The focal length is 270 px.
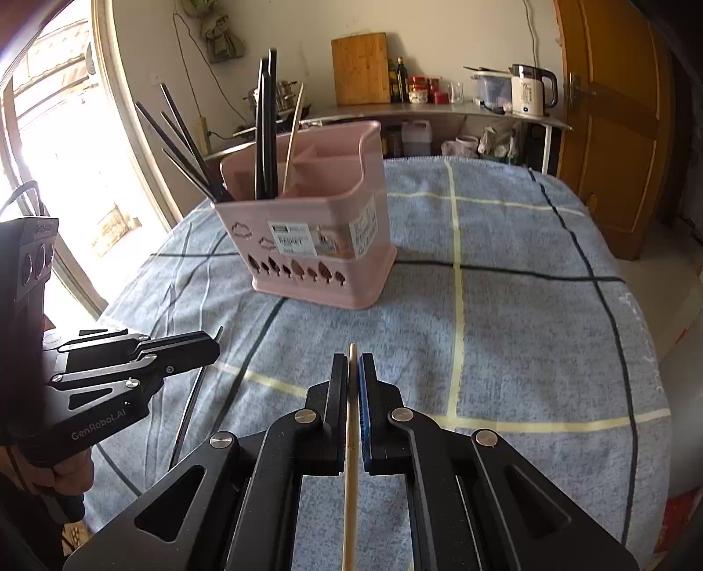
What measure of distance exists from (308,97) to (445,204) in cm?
148.4

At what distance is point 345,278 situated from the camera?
22.8cm

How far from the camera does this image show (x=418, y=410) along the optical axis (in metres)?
0.168

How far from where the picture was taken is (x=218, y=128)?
1.273 m

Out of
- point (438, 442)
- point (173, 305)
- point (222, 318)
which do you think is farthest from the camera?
point (173, 305)

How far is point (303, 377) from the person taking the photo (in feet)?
0.672

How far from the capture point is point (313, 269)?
236mm

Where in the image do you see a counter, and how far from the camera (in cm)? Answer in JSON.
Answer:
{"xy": [439, 112], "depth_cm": 86.3}

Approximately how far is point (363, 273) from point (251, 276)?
0.506 ft

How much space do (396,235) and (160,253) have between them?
0.429 meters

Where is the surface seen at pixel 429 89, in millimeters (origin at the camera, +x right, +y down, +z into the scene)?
(418, -1077, 1067)

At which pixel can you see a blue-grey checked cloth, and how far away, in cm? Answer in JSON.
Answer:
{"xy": [527, 330], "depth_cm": 18.8}

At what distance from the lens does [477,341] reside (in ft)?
0.636

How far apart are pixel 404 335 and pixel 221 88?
1.835m

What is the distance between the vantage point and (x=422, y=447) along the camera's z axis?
0.206 feet

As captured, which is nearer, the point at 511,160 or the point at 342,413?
the point at 342,413

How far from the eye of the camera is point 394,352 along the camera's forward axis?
20.4 centimetres

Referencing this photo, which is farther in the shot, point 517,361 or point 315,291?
point 315,291

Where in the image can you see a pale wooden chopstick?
[350,483]

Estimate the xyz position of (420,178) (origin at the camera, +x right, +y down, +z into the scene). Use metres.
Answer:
(0.117, -0.193, 0.410)

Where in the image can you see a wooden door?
(615,110)
